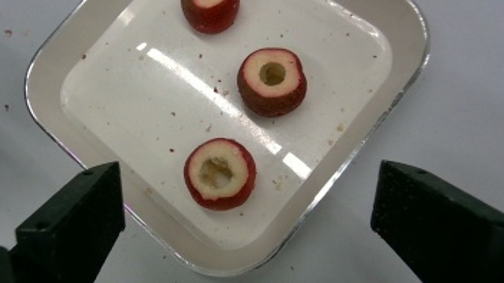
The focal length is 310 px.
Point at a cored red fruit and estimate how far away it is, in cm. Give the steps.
Pixel: (220, 165)
Edges: (204, 142), (236, 205)
Apparent span = √((236 − 204)² + (205 − 142)²) = 71 px
True span ≈ 2.9 cm
Depth = focal length × true span ÷ apparent span = 310 × 2.9 ÷ 71 = 12.7 cm
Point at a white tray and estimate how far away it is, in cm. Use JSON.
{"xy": [131, 92], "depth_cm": 16.2}
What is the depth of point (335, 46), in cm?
15.1
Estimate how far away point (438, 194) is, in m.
0.071
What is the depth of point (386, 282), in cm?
13.2
